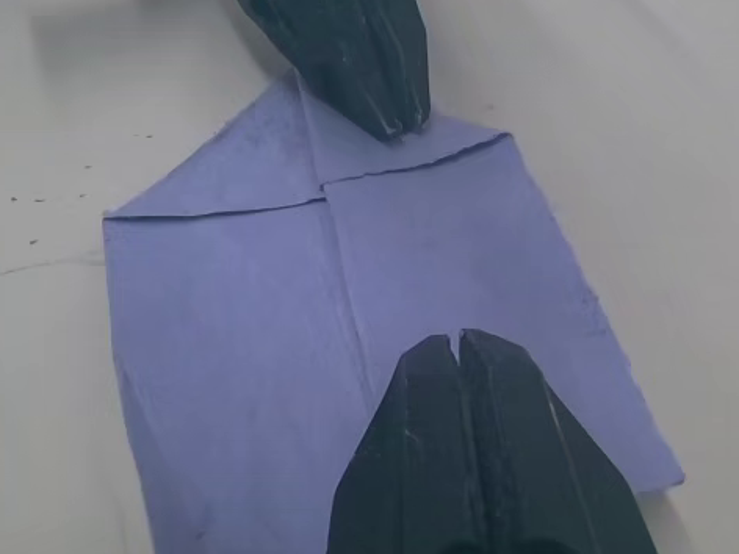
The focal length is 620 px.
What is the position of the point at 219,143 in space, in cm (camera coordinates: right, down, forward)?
(-3.1, -2.8, 13.0)

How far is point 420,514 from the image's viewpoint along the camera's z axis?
0.196 feet

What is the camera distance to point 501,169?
0.421 feet

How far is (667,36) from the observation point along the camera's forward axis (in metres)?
0.163

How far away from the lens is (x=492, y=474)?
64 millimetres

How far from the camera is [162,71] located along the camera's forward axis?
144 mm

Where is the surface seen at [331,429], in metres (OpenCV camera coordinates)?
(-0.006, 0.024, 0.097)

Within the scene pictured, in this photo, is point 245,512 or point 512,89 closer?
point 245,512

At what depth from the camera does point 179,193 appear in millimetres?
122

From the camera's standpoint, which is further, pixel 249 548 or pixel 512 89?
pixel 512 89

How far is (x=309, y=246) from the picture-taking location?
11.6cm

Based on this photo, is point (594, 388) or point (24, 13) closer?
point (594, 388)

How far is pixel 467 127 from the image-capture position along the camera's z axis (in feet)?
0.438

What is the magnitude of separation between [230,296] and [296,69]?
0.180 ft

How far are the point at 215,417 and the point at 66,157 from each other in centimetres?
6.8

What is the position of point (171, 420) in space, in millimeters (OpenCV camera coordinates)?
(-30, 22, 95)

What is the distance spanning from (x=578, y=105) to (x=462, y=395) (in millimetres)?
98

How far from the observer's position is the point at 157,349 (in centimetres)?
10.2

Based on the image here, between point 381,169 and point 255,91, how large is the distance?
3.7cm

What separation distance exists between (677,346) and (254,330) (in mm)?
78
